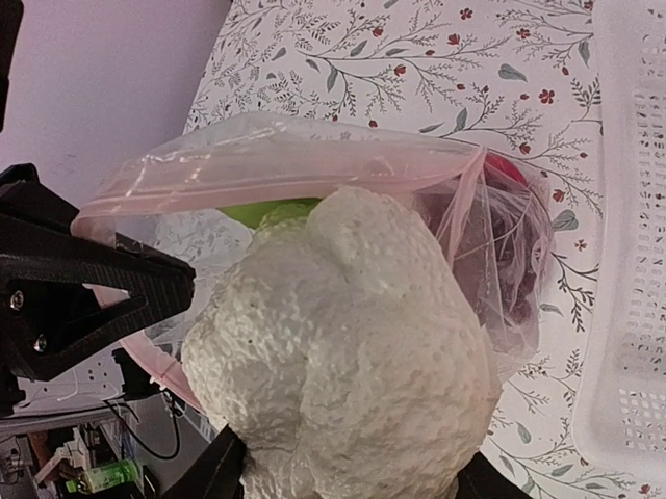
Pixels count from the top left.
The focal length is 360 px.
Quick one: the cauliflower relative to the gripper fingertips, in cm, axes x right, y up, z backward? -> [-0.1, 3.3, 2.6]
